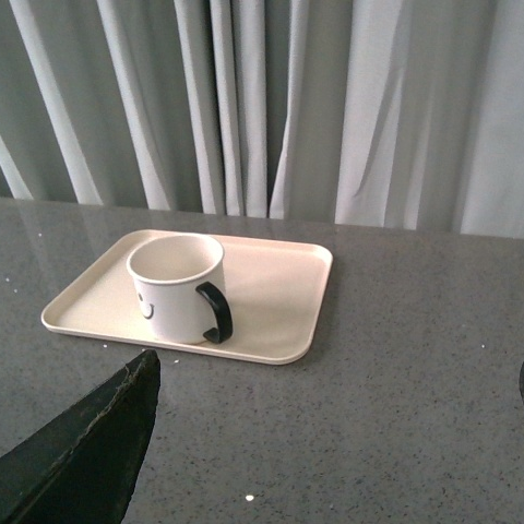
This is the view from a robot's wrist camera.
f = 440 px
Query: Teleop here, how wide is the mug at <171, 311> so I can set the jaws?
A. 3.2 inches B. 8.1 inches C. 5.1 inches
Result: A. 3.2 inches
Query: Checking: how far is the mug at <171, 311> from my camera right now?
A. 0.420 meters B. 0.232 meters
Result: A. 0.420 meters
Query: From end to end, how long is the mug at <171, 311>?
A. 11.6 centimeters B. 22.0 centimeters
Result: A. 11.6 centimeters
